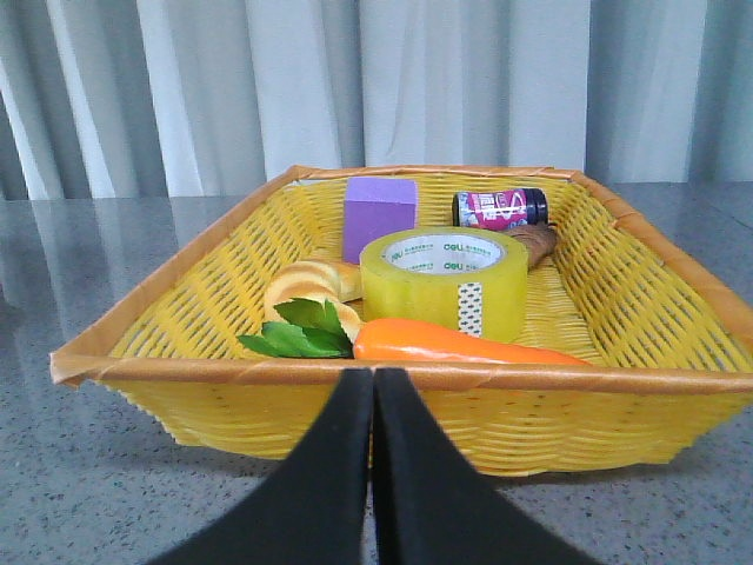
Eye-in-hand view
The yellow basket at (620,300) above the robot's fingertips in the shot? Yes.
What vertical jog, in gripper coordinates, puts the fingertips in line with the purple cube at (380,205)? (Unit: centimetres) Go 4cm down.
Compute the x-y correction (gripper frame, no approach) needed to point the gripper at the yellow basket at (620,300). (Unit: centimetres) Go 15cm right and 7cm down.
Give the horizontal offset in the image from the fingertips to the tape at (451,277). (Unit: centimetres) I'd say 4cm right.
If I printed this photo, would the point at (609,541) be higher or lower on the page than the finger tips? In the photo, the point at (609,541) appears lower than the finger tips.
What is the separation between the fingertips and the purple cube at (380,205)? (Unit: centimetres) The purple cube at (380,205) is 36cm away.
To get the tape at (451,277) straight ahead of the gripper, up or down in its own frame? You'd move down.
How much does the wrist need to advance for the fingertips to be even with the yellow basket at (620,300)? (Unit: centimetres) Still 23cm.
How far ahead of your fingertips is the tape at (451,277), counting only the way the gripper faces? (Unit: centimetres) 22cm in the pointing direction.
